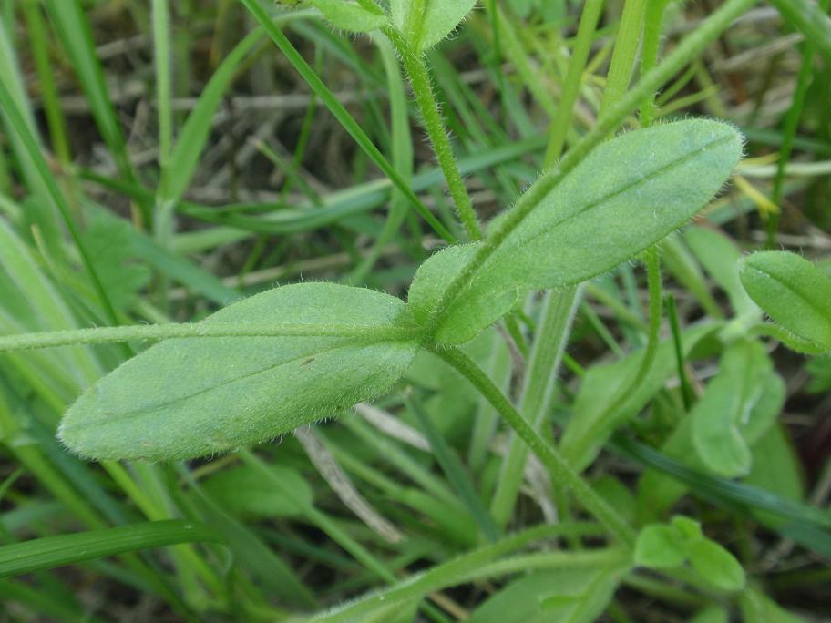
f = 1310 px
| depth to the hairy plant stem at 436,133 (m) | 0.088 |
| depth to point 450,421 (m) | 0.123 |
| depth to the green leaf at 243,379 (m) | 0.084 |
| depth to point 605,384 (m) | 0.116 |
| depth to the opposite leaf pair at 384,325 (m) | 0.085 |
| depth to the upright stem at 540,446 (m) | 0.097 |
